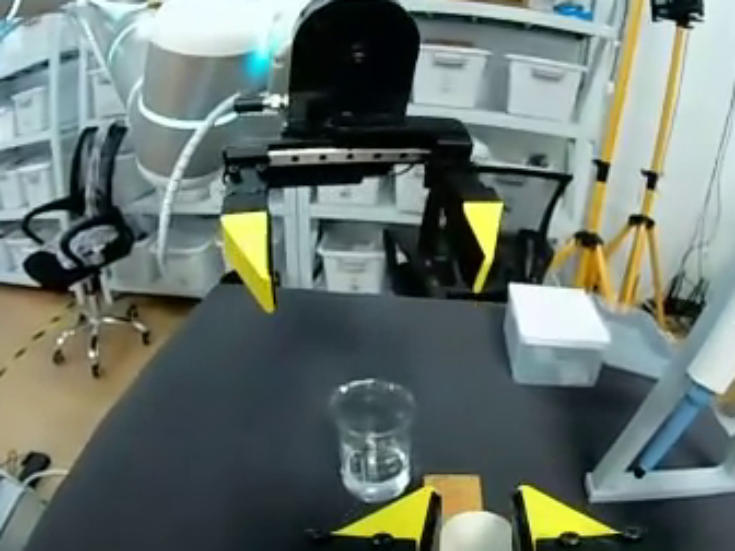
estimated depth of the pipette located at (733, 322):
19.7 cm.
lens-to-white box located at (556, 335) distance:
45.9 cm.
how much farther the surface at (515, 130) is than the surface at (491, 210):
173.8 cm.
nearer of the surface at (267, 245) and the surface at (617, 425):
The surface at (267, 245).
